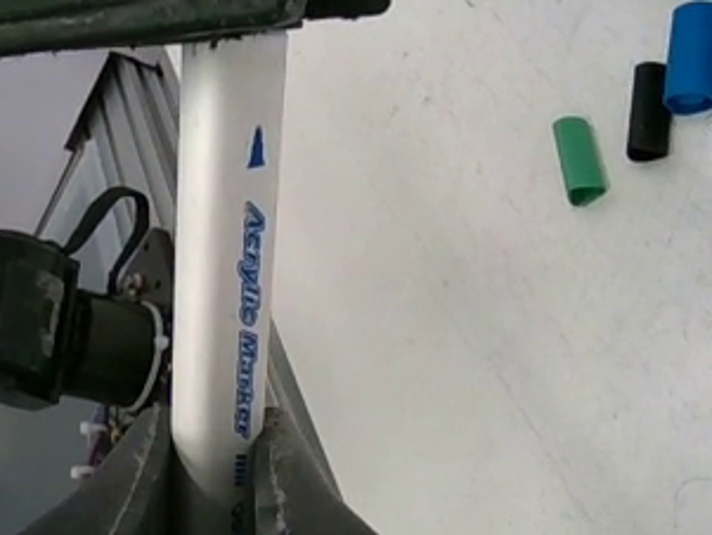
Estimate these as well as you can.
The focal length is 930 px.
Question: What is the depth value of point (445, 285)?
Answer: About 0.375 m

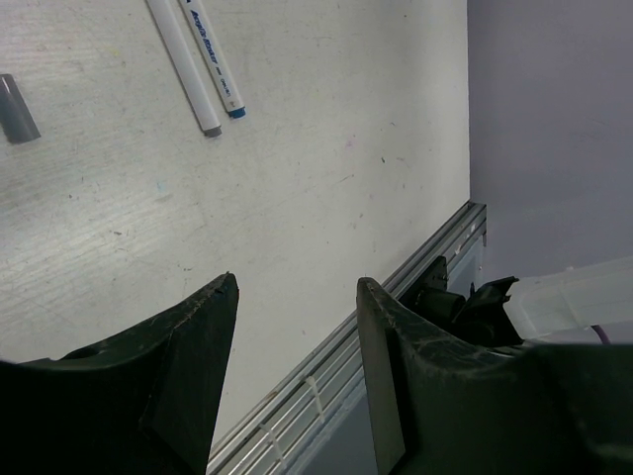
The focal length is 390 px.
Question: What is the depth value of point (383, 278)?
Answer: About 0.499 m

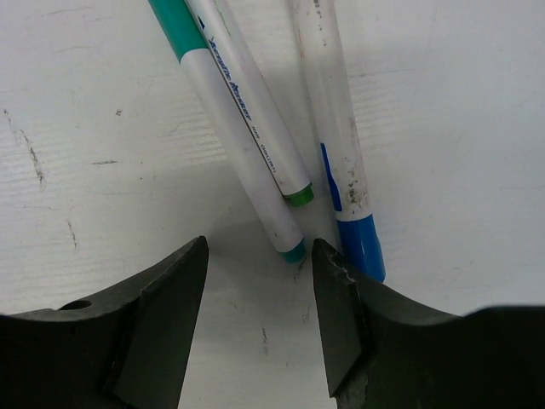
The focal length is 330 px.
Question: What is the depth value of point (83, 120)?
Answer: About 0.141 m

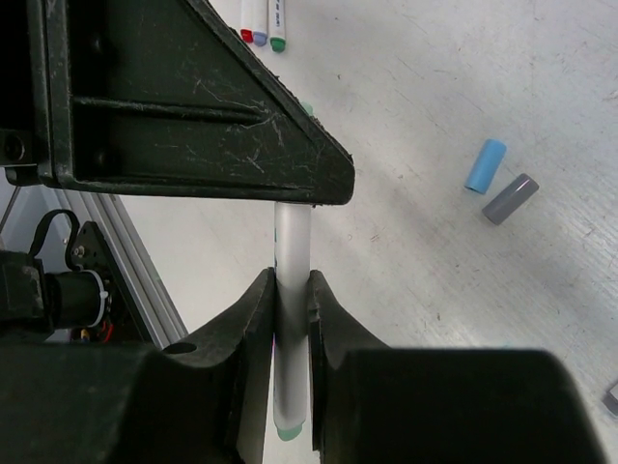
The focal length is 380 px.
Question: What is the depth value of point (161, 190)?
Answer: About 0.106 m

